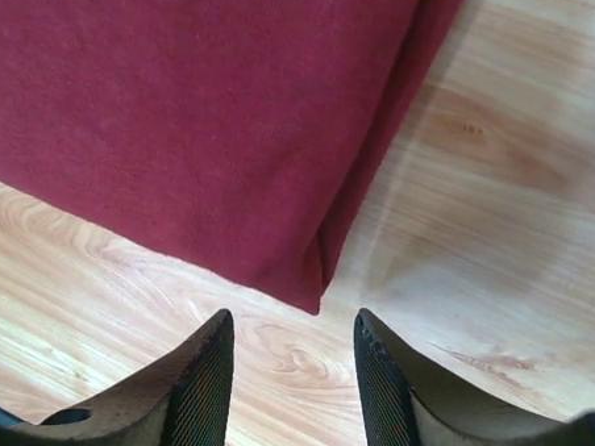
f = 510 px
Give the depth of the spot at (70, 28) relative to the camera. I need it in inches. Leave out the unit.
4.6

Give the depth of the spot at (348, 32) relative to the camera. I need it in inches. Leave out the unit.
3.9

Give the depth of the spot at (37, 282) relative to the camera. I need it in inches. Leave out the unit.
8.4

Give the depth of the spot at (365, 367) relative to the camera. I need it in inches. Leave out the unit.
4.8

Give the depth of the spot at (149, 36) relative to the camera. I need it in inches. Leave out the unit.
4.4

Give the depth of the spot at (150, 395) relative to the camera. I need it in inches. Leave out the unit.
3.3

